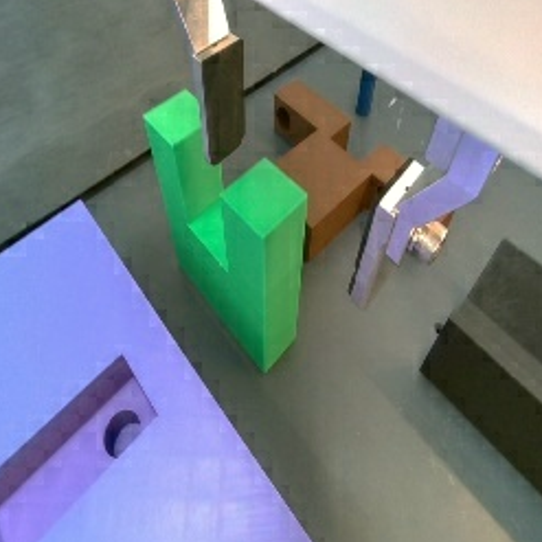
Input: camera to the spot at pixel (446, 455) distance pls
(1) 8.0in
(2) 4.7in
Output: (1)
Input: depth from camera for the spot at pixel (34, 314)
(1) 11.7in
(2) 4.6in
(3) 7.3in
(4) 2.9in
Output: (3)
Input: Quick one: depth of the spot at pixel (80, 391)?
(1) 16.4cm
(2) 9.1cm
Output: (1)
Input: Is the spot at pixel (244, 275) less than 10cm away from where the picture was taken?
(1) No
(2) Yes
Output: (1)
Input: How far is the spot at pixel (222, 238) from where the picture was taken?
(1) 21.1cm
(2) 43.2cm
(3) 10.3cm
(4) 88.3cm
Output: (1)
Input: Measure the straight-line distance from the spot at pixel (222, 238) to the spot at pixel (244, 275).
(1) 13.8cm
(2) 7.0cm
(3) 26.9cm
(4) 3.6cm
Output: (4)
